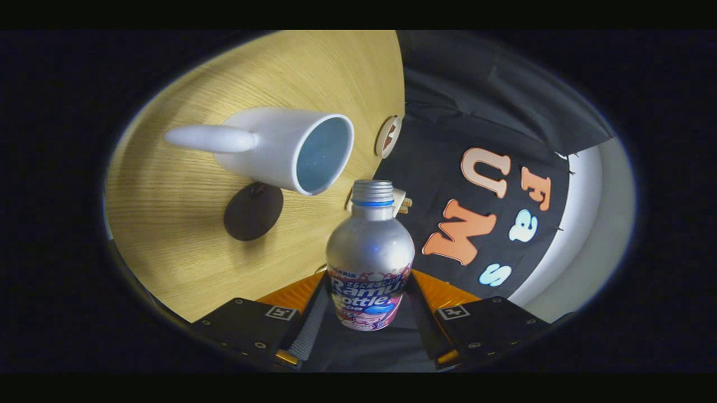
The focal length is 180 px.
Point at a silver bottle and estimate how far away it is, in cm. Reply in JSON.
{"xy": [370, 252], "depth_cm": 10.5}
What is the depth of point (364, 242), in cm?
10.7
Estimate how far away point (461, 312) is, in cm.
6.5
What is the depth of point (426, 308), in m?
0.08
